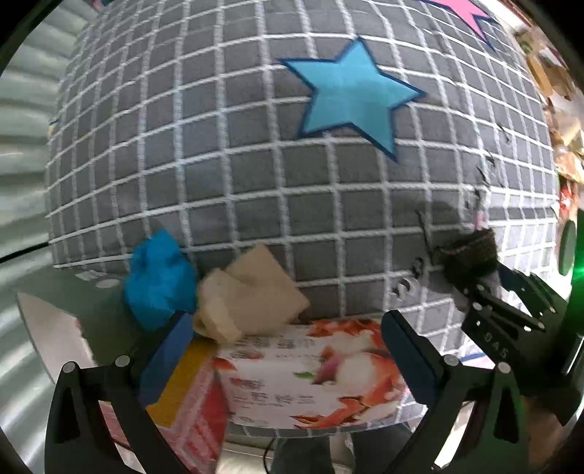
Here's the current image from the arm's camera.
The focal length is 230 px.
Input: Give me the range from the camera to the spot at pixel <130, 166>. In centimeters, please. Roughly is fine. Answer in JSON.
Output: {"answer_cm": 17}
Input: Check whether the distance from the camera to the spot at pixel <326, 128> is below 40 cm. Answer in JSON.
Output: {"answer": true}
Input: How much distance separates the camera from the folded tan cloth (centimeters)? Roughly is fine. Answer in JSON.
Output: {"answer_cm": 15}
